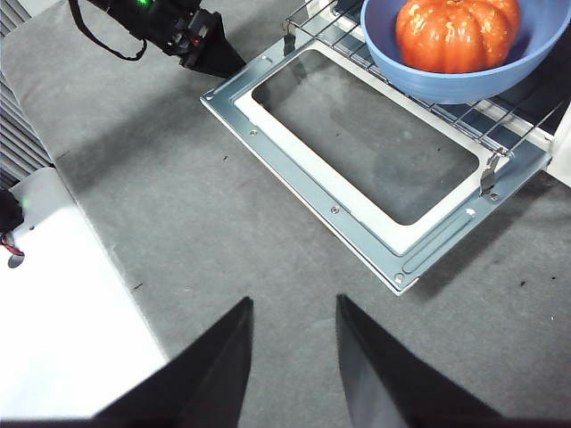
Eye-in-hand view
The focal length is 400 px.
- nearer to end effector the orange pumpkin vs the blue bowl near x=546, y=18: the orange pumpkin
